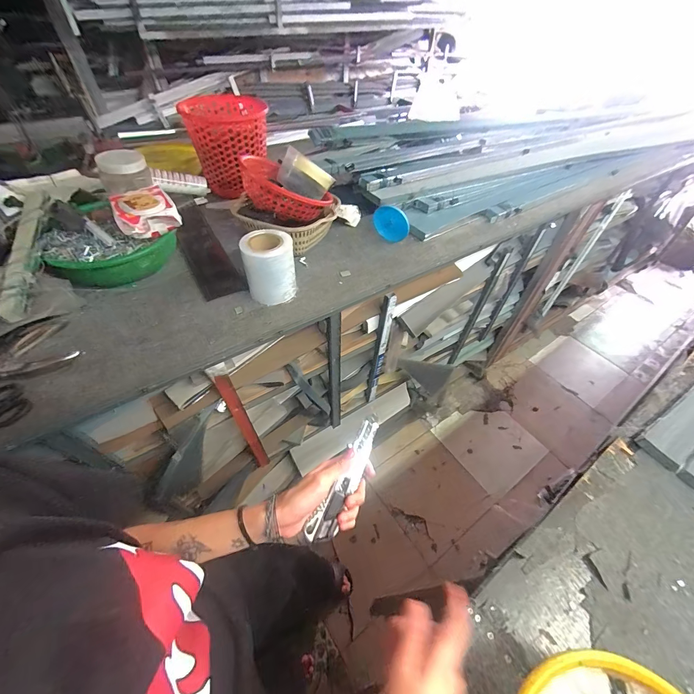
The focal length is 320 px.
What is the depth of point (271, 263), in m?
0.53
